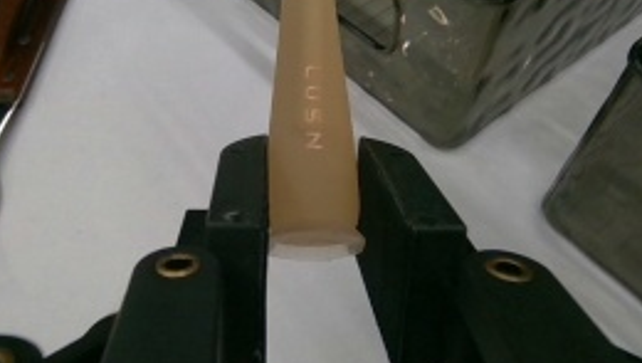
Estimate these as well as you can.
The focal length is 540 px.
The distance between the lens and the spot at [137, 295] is 2.4 in.
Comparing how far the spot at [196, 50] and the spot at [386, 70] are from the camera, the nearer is the spot at [386, 70].
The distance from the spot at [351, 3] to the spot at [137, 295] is 6.9 in.
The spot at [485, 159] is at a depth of 8.7 in.
